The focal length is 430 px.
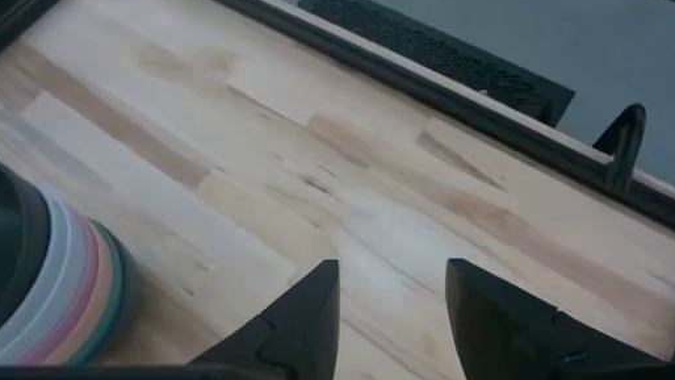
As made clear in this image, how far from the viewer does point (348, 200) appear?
44.9 centimetres

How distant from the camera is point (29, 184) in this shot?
0.308 metres

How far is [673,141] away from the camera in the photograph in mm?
1341

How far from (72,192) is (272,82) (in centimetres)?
26.1

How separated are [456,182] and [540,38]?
4.609ft

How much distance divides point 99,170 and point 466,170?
0.416 m

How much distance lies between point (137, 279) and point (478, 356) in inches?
16.93

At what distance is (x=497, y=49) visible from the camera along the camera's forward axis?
5.150ft

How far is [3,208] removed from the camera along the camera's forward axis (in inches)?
12.40

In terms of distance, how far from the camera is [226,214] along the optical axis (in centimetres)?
45.9

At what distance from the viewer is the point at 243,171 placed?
18.81 inches

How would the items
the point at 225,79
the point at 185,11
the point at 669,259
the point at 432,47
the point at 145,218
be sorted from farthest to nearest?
1. the point at 432,47
2. the point at 185,11
3. the point at 225,79
4. the point at 145,218
5. the point at 669,259

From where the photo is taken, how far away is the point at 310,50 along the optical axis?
0.534 metres

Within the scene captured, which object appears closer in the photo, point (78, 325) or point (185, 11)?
point (78, 325)

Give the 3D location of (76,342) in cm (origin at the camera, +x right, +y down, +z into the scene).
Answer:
(-19.6, 11.5, 32.2)

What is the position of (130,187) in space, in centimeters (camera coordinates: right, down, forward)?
(-23.2, -0.3, 48.6)

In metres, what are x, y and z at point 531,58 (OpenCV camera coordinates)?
(0.709, -0.479, 1.536)

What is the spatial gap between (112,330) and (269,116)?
10.72 inches

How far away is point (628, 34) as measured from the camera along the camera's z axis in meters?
1.531

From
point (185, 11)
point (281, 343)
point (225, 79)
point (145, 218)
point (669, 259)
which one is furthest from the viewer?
point (185, 11)

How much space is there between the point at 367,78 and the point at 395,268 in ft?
0.755

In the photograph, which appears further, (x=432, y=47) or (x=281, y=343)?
(x=432, y=47)

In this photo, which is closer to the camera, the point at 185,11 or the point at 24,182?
the point at 24,182
